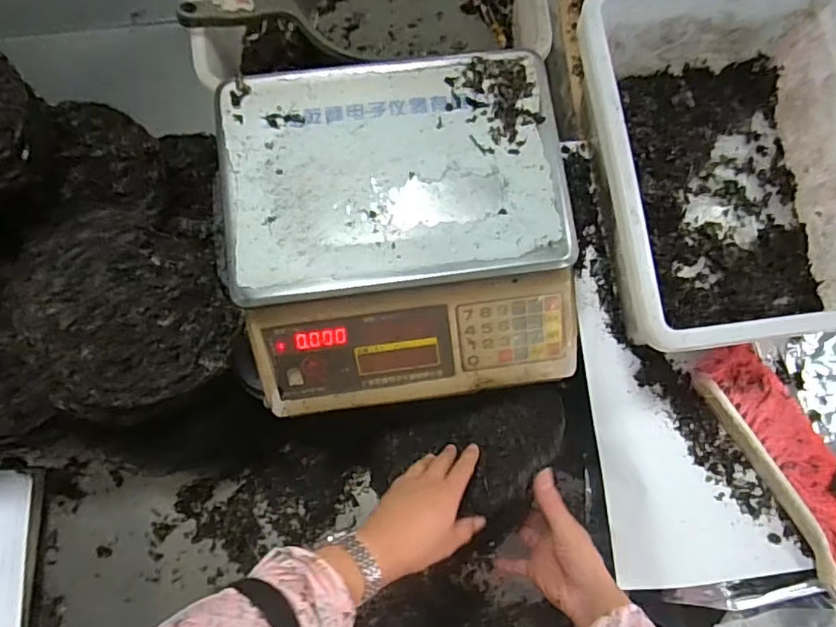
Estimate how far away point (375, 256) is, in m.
0.534
